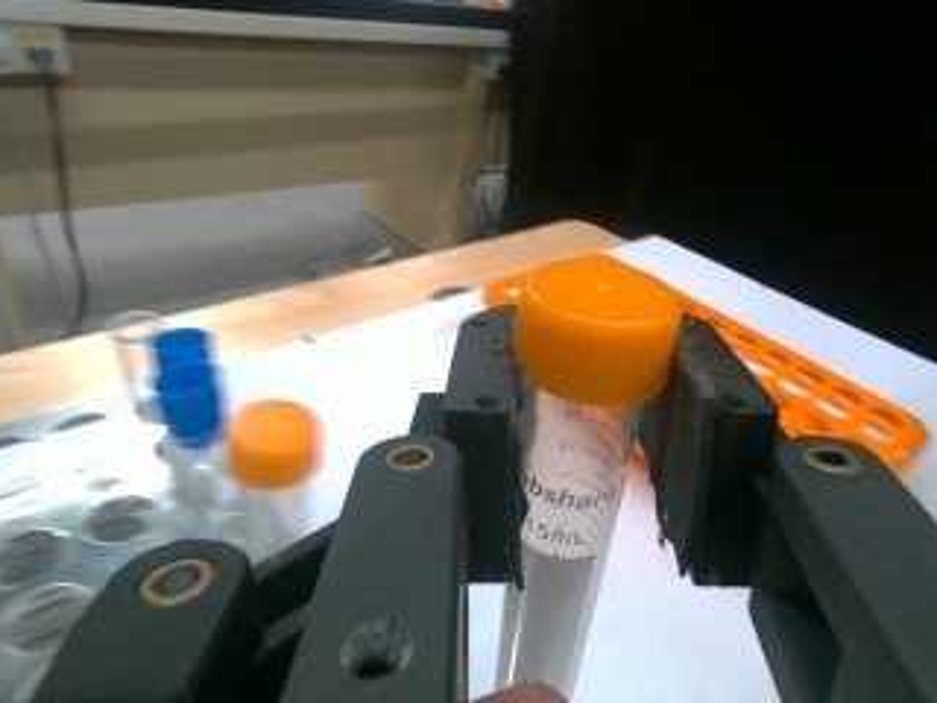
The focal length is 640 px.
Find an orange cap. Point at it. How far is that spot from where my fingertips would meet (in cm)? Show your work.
Where the fingertips would meet: at (571, 362), depth ≈ 11.2 cm
Orange cap: at (598, 332), depth ≈ 8.1 cm
Ahead = object depth - fingertip depth = 8.1 - 11.2 = -3.1 cm
Right of the fingertips ≈ 0.1 cm
Down from the fingertips ≈ -0.4 cm
Total distance = sqrt(ahead^2 + right^2 + down^2) = sqrt((-3.1)^2 + 0.1^2 + (-0.4)^2) = 3.1 cm
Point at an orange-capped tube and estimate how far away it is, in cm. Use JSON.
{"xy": [276, 443], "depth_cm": 13.9}
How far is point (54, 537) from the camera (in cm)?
17.5
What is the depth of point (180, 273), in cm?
181.0
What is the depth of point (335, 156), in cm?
164.3
